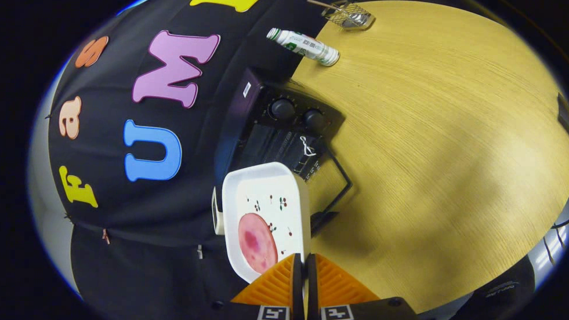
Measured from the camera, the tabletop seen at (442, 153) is 19.0 centimeters away.
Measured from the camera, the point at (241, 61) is 66.6 centimeters away.
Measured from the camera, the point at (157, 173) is 81.3 centimeters away.
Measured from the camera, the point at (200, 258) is 76.3 centimeters away.
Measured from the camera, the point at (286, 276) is 10.0 centimeters away.
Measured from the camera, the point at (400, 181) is 24.1 centimeters away.
